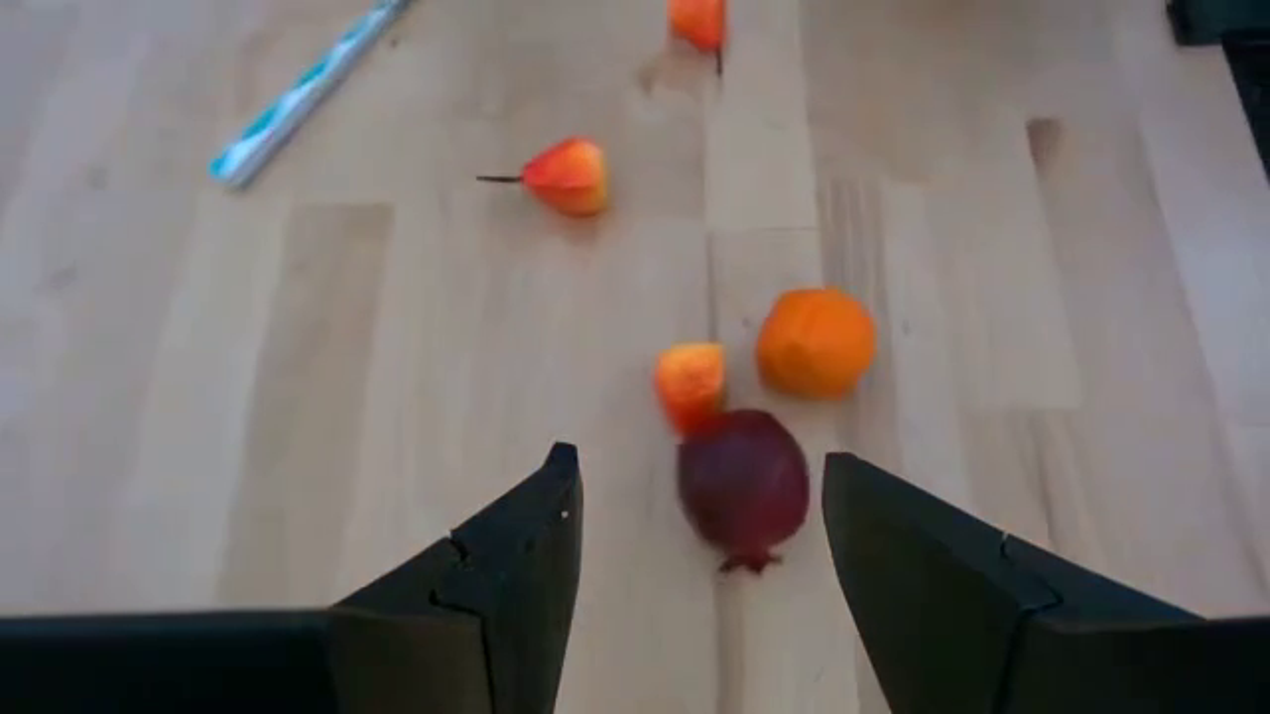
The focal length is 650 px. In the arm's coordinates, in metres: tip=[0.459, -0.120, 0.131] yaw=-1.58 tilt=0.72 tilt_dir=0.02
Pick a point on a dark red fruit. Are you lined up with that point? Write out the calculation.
Dark red fruit: at (745, 486)
Going straight down, the gripper lands at: (679, 549)
Error right in the image ≈ 0.019 m
Error up in the image ≈ 0.014 m
Image right, in the arm's axes = (cos(yaw), sin(yaw)) = (cos(-1.58), sin(-1.58)) = (-0.009, -1.000)
Image up, in the arm's axes = (-sin(yaw), cos(yaw)) = (1.000, -0.009)
Move = error right × image right + error up × image up = 0.019 × (-0.009, -1.000) + 0.014 × (1.000, -0.009) = (0.014, -0.019) m
Goal = tip + move = (0.459, -0.120) + (0.014, -0.019) = (0.473, -0.139) m
Distance to move = √(0.014² + (-0.019)²) = 0.024 m
Lined up (within 0.02 m)? 0.024 ≥ 0.02, so no
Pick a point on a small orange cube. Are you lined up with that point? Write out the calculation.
Small orange cube: at (691, 377)
Going straight down, the gripper lands at: (679, 549)
Error right in the image ≈ 0.004 m
Error up in the image ≈ 0.056 m
Image right, in the arm's axes = (cos(yaw), sin(yaw)) = (cos(-1.58), sin(-1.58)) = (-0.009, -1.000)
Image up, in the arm's axes = (-sin(yaw), cos(yaw)) = (1.000, -0.009)
Move = error right × image right + error up × image up = 0.004 × (-0.009, -1.000) + 0.056 × (1.000, -0.009) = (0.056, -0.005) m
Goal = tip + move = (0.459, -0.120) + (0.056, -0.005) = (0.515, -0.125) m
Distance to move = √(0.056² + (-0.005)²) = 0.056 m
Lined up (within 0.02 m)? 0.056 ≥ 0.02, so no
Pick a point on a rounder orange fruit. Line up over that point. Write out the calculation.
Rounder orange fruit: at (814, 342)
Going straight down, the gripper lands at: (679, 549)
Error right in the image ≈ 0.045 m
Error up in the image ≈ 0.063 m
Image right, in the arm's axes = (cos(yaw), sin(yaw)) = (cos(-1.58), sin(-1.58)) = (-0.009, -1.000)
Image up, in the arm's axes = (-sin(yaw), cos(yaw)) = (1.000, -0.009)
Move = error right × image right + error up × image up = 0.045 × (-0.009, -1.000) + 0.063 × (1.000, -0.009) = (0.063, -0.046) m
Goal = tip + move = (0.459, -0.120) + (0.063, -0.046) = (0.522, -0.166) m
Distance to move = √(0.063² + (-0.046)²) = 0.078 m
Already lined up (within 0.02 m)? 0.078 ≥ 0.02, so no
